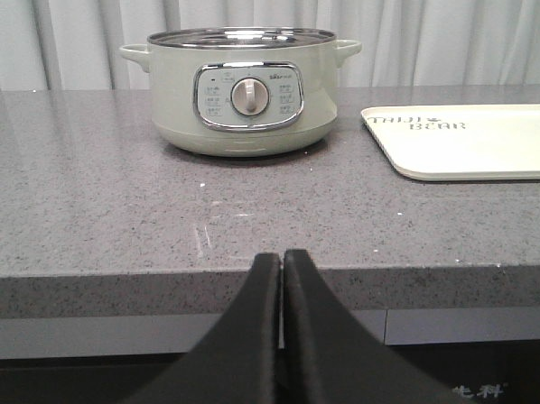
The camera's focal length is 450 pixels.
Question: What forward distance along the gripper's axis separates the fingertips from the pot? Answer in a sentence.
Answer: Depth-wise, along the approach, the pot lies in front of the fingers by 36.8 cm.

Question: do i go right to grab the pot? True or false?
Answer: False

